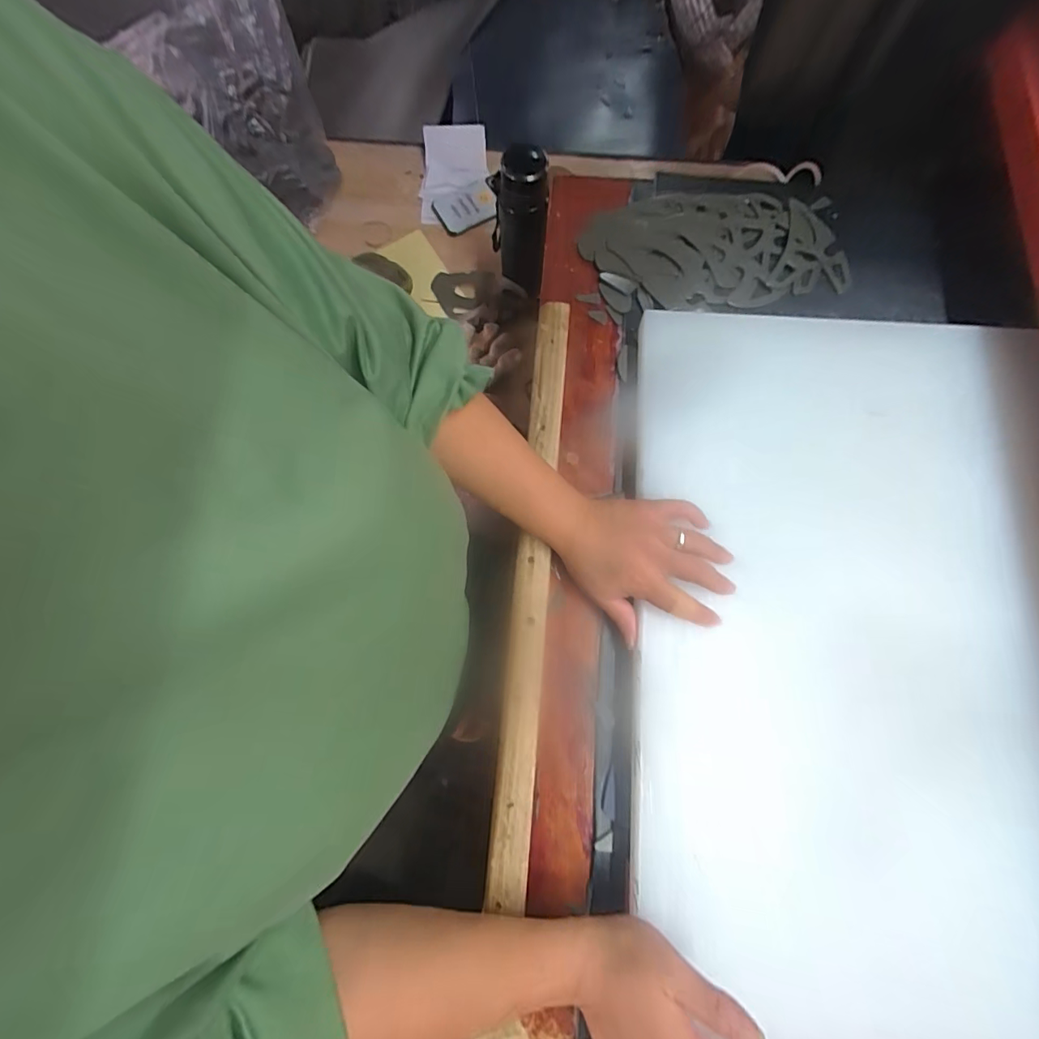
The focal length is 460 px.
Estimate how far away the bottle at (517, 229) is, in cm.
68.8
